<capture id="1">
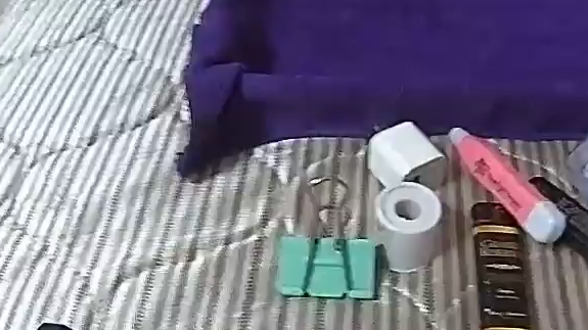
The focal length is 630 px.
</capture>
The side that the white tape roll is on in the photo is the right.
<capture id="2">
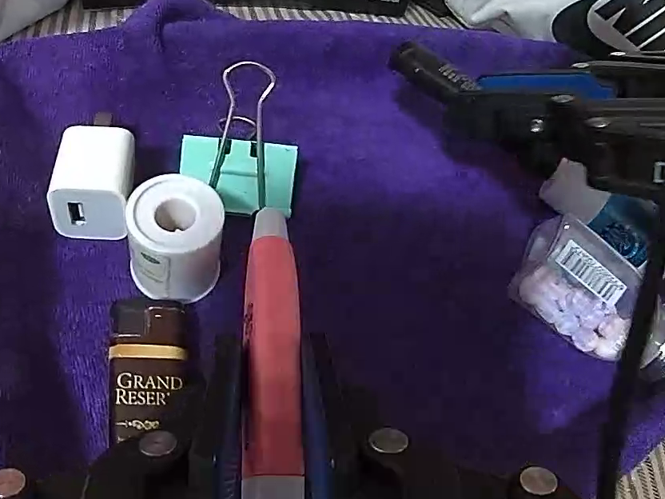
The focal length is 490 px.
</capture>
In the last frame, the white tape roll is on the left.
